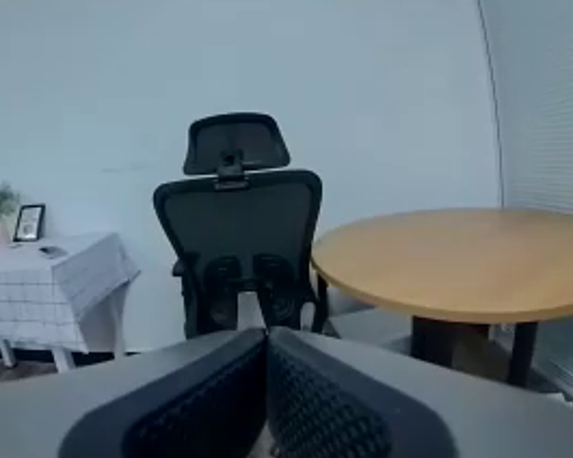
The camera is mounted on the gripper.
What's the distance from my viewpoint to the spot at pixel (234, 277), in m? ~1.09 m.
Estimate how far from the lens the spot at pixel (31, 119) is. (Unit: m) ~1.34 m.
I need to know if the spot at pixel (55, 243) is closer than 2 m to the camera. Yes.
